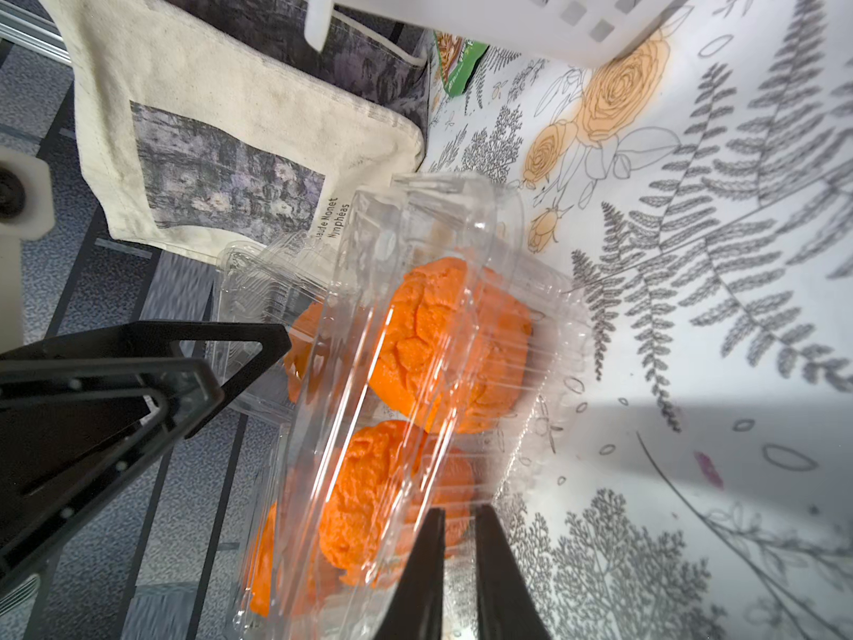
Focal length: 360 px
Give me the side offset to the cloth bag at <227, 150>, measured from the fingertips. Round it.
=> 23 centimeters to the left, approximately.
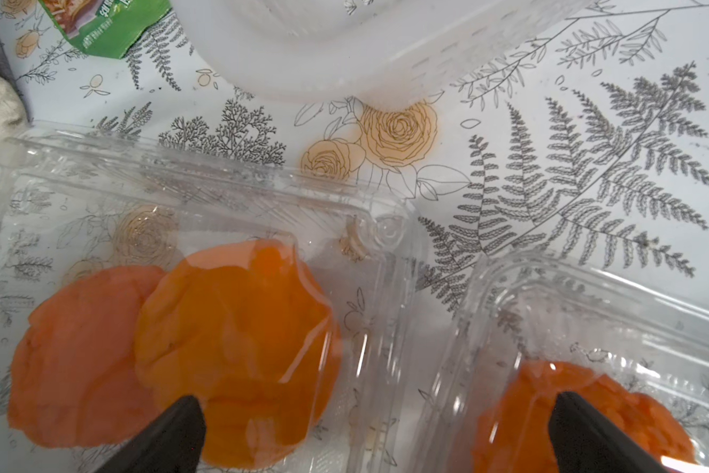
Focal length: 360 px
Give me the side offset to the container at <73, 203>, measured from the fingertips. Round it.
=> 17 centimeters to the left, approximately.
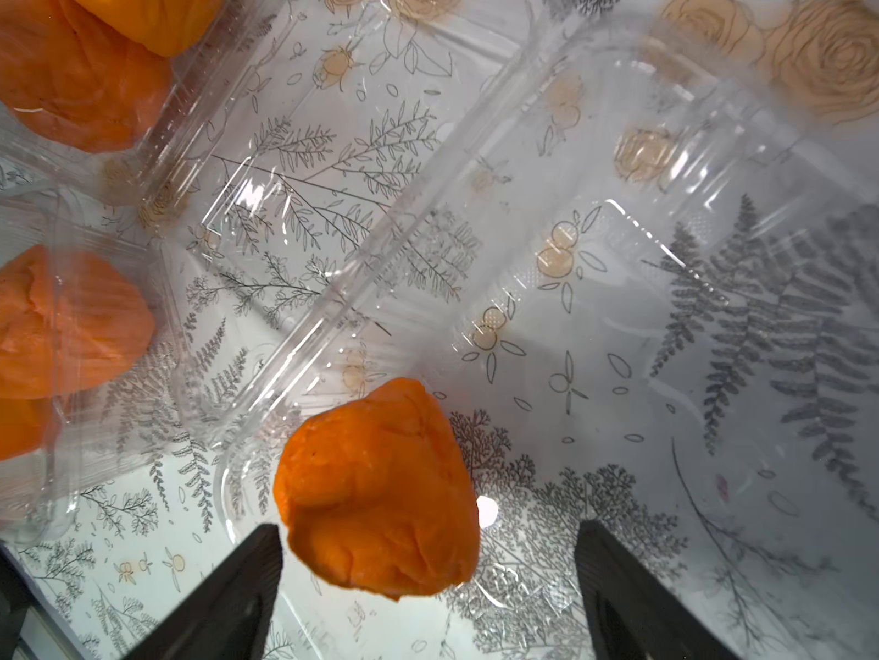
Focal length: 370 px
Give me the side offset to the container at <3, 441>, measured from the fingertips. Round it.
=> 21 centimeters to the left, approximately.
